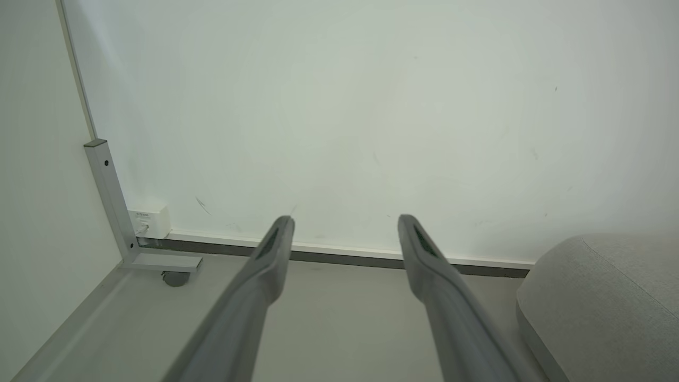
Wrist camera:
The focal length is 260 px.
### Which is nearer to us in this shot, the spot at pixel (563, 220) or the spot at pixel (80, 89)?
the spot at pixel (80, 89)

